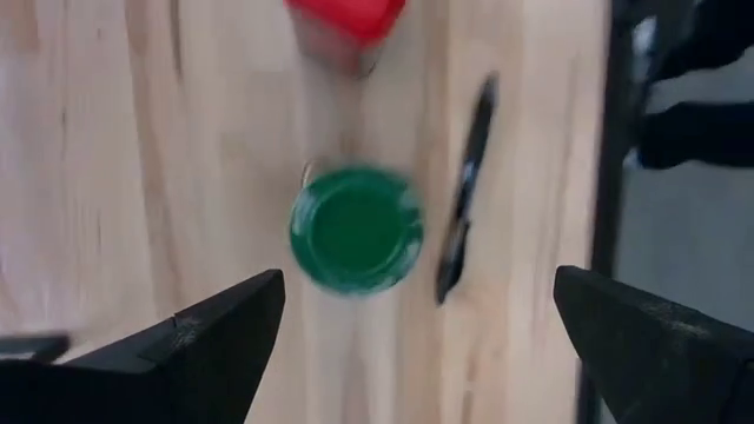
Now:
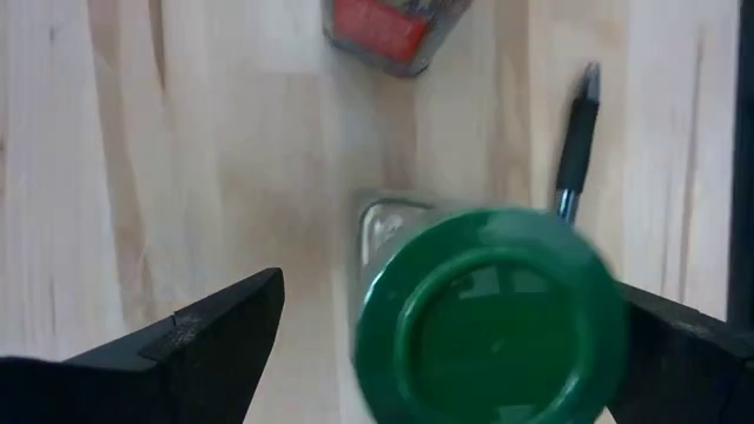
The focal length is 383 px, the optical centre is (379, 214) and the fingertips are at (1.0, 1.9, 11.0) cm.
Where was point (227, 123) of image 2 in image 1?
[226, 108]
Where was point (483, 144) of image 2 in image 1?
[413, 126]
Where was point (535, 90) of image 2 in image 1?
[452, 88]
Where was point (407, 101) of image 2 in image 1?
[357, 95]
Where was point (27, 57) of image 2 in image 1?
[82, 50]
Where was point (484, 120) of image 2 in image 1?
[414, 109]
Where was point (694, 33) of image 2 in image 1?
[570, 55]
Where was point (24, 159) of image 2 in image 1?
[80, 129]
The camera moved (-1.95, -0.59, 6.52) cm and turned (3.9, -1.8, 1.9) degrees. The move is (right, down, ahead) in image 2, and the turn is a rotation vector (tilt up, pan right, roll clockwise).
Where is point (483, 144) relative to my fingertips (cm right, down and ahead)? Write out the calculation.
Same point in image 1: (413, 126)
Lens distortion: small
Without the rotation = (413, 126) rotated by (-3.9, 1.8, -1.9) degrees = (422, 152)
Disparity in x = 422 - 483 = -61 px
Pixels from centre = 422 - 379 = 43 px
Depth = (focal length * move right - pixels from centre * move ahead) / disparity = (383 * (-1.95) - 43 * 6.52) / (-61) = (-746.85 - 280.36) / (-61) = -1027.21 / (-61) = 16.8 cm
Right of the camera = (x - centre x) * depth / focal length = (483 - 379) * 16.8 / 383 = 4.6 cm
Down from the camera = (y - centre y) * depth / focal length = (144 - 214) * 16.8 / 383 = -3.1 cm
From the fingertips = (right, down, depth) - fingertips = (4.6, -3.1, 16.8) - (1.0, 1.9, 11.0) = (3.6, -5.0, 5.8) cm
Between the fingers? no
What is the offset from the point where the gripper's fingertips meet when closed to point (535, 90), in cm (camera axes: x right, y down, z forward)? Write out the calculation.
Same point in image 1: (452, 88)
Lens distortion: small
Without the rotation = (452, 88) rotated by (-3.9, 1.8, -1.9) degrees = (459, 113)
Disparity in x = 459 - 535 = -76 px
Pixels from centre = 459 - 379 = 80 px
Depth = (focal length * move right - pixels from centre * move ahead) / disparity = (383 * (-1.95) - 80 * 6.52) / (-76) = (-746.85 - 521.6) / (-76) = -1268.45 / (-76) = 16.7 cm
Right of the camera = (x - centre x) * depth / focal length = (535 - 379) * 16.7 / 383 = 6.8 cm
Down from the camera = (y - centre y) * depth / focal length = (90 - 214) * 16.7 / 383 = -5.4 cm
From the fingertips = (right, down, depth) - fingertips = (6.8, -5.4, 16.7) - (1.0, 1.9, 11.0) = (5.8, -7.3, 5.7) cm
Between the fingers? no
